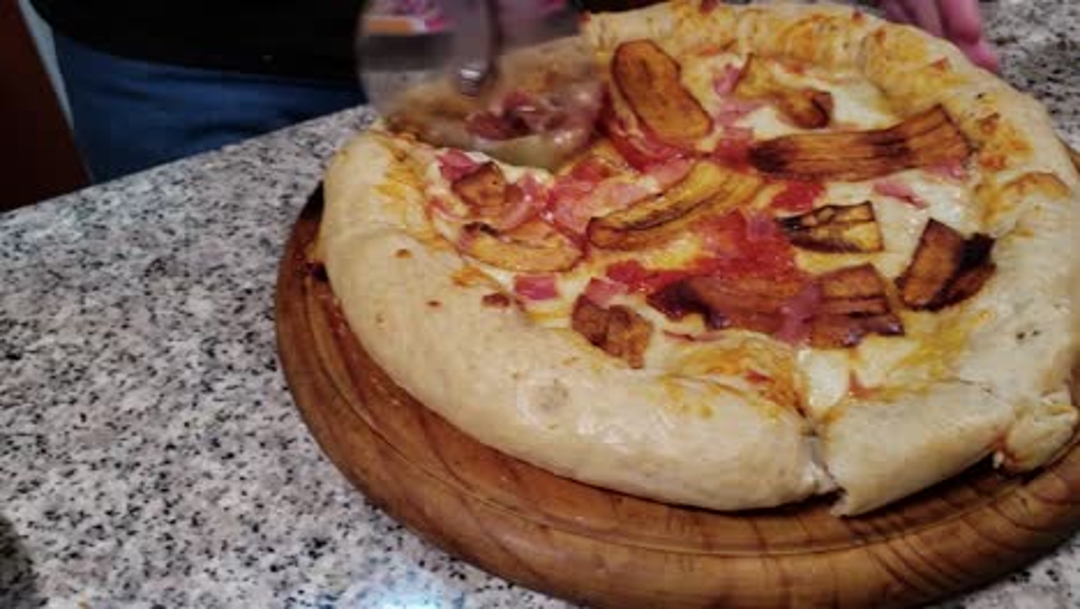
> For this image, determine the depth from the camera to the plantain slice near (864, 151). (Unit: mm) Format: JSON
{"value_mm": 745}
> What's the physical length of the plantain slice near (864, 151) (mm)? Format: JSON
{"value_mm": 90}
